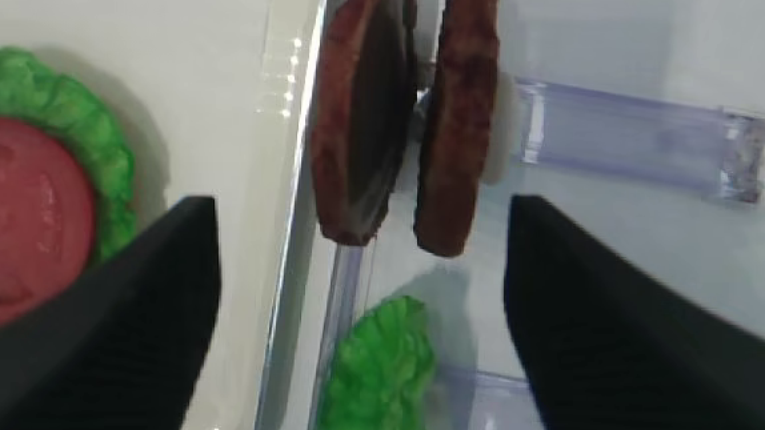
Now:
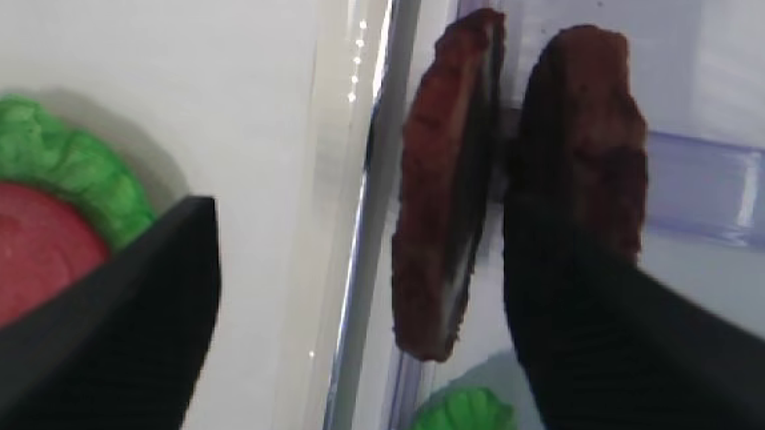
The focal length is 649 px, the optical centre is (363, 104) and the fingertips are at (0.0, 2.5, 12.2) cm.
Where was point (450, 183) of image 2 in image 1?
[352, 83]
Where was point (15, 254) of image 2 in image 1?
[8, 179]
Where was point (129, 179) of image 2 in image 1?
[107, 116]
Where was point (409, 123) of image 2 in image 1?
[324, 41]
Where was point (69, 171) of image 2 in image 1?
[57, 110]
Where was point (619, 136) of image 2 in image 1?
[475, 48]
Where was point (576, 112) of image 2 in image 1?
[449, 35]
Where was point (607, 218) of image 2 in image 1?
[466, 108]
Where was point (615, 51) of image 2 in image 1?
out of view
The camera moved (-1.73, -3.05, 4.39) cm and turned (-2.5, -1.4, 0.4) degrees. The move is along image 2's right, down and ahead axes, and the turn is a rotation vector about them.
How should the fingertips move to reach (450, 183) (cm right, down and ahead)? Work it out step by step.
Match in image 1: (352, 83)
Lens distortion: small
Corrected for the turn = (352, 83) rotated by (2.5, 1.4, -0.4) degrees = (368, 55)
Shift in y = 55 - 183 = -128 px
Pixels from centre = 55 - 104 = -49 px
Depth = (focal length × move down - pixels from centre × move ahead) / shift = (649 × (-3.05) - (-49) × 4.39) / (-128) = (-1979.45 - (-215.11)) / (-128) = -1764.34 / (-128) = 13.8 cm
Right of the camera = (x - centre x) × depth / focal length = (450 - 363) × 13.8 / 649 = 1.8 cm
Down from the camera = (y - centre y) × depth / focal length = (183 - 104) × 13.8 / 649 = 1.7 cm
From the fingertips = (right, down, depth) - fingertips = (1.8, 1.7, 13.8) - (0.0, 2.5, 12.2) = (1.8, -0.8, 1.6) cm
Would closing now pinch that exact spot? no
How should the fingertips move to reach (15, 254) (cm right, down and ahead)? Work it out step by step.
Match in image 1: (8, 179)
Lens distortion: small
Corrected for the turn = (8, 179) rotated by (2.5, 1.4, -0.4) degrees = (30, 152)
Shift in y = 152 - 254 = -102 px
Pixels from centre = 152 - 104 = 48 px
Depth = (focal length × move down - pixels from centre × move ahead) / shift = (649 × (-3.05) - 48 × 4.39) / (-102) = (-1979.45 - 210.72) / (-102) = -2190.17 / (-102) = 21.5 cm
Right of the camera = (x - centre x) × depth / focal length = (15 - 363) × 21.5 / 649 = -11.5 cm
Down from the camera = (y - centre y) × depth / focal length = (254 - 104) × 21.5 / 649 = 5.0 cm
From the fingertips = (right, down, depth) - fingertips = (-11.5, 5.0, 21.5) - (0.0, 2.5, 12.2) = (-11.5, 2.5, 9.3) cm
Would closing now pinch that exact spot? no
